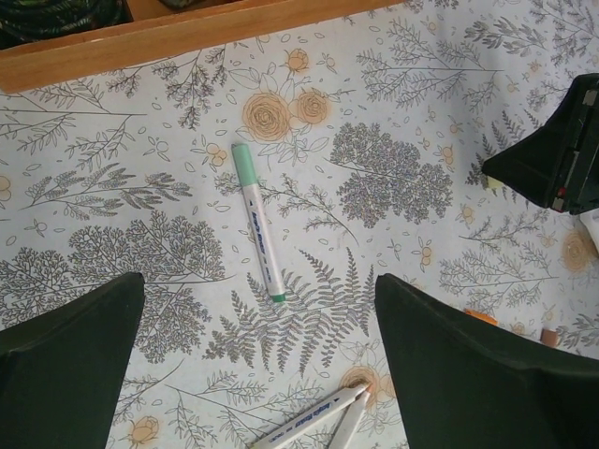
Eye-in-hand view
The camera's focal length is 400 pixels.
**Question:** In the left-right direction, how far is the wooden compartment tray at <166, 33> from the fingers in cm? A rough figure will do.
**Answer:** Left: 6 cm

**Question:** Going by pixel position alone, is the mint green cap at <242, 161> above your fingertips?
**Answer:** Yes

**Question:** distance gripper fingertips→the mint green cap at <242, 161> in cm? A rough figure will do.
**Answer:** Around 17 cm

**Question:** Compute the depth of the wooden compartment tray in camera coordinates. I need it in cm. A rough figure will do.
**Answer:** Around 26 cm

